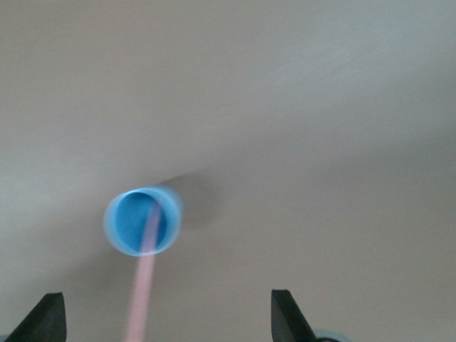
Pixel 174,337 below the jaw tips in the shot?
yes
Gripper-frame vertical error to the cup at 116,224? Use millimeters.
down: 29
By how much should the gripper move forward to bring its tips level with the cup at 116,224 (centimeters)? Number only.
23.3
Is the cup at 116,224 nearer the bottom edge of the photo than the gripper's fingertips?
no
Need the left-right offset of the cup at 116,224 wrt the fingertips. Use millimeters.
left: 73
